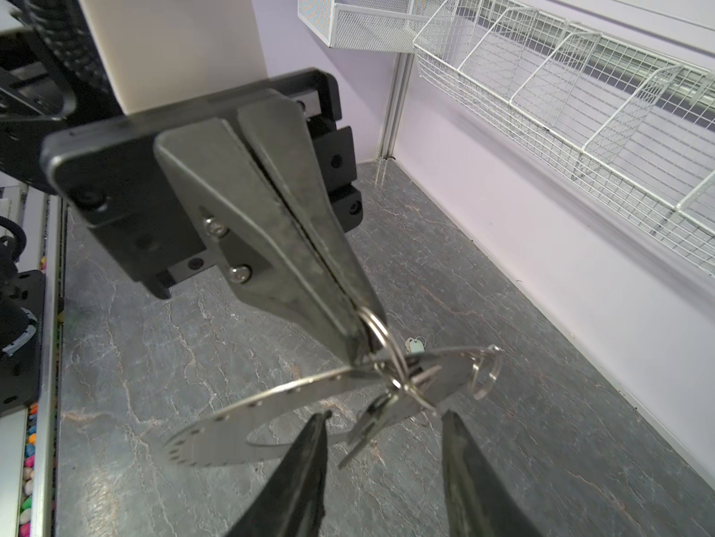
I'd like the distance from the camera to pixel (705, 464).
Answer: 41 centimetres
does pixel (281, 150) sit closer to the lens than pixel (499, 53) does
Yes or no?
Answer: Yes
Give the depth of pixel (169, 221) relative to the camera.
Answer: 11 centimetres
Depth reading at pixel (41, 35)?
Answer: 11 centimetres
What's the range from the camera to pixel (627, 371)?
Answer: 48 centimetres
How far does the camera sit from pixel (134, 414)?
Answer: 38 centimetres
